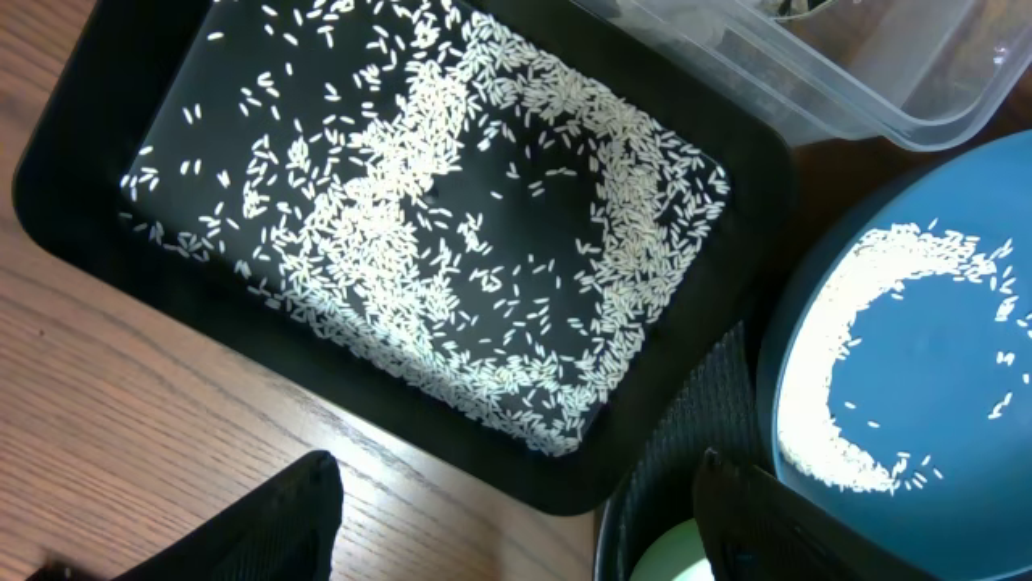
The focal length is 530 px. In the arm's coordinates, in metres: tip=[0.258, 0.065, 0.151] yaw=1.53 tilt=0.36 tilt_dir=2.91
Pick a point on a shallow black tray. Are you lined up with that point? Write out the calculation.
Shallow black tray: pixel (137, 34)
Going straight down, the gripper lands at: (495, 327)
Error right in the picture ~ -0.148 m
Error up in the picture ~ 0.125 m
Picture right, in the arm's axes = (cos(yaw), sin(yaw)) = (cos(1.53), sin(1.53)) = (0.041, 0.999)
Picture up, in the arm's axes = (-sin(yaw), cos(yaw)) = (-0.999, 0.041)
Move = error right * picture right + error up * picture up = -0.148 * (0.041, 0.999) + 0.125 * (-0.999, 0.041) = (-0.131, -0.143) m
Goal = tip + move = (0.258, 0.065) + (-0.131, -0.143) = (0.127, -0.078) m
Distance to move = sqrt((-0.131)**2 + (-0.143)**2) = 0.194 m
Lined up (within 0.02 m)? 0.194 >= 0.02, so no
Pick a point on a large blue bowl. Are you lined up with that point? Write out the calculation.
Large blue bowl: pixel (923, 378)
Going straight down, the gripper lands at: (495, 327)
Error right in the picture ~ 0.215 m
Error up in the picture ~ -0.026 m
Picture right, in the arm's axes = (cos(yaw), sin(yaw)) = (cos(1.53), sin(1.53)) = (0.041, 0.999)
Picture up, in the arm's axes = (-sin(yaw), cos(yaw)) = (-0.999, 0.041)
Move = error right * picture right + error up * picture up = 0.215 * (0.041, 0.999) + (-0.026) * (-0.999, 0.041) = (0.035, 0.214) m
Goal = tip + move = (0.258, 0.065) + (0.035, 0.214) = (0.293, 0.279) m
Distance to move = sqrt(0.035**2 + 0.214**2) = 0.217 m
Lined up (within 0.02 m)? 0.217 >= 0.02, so no
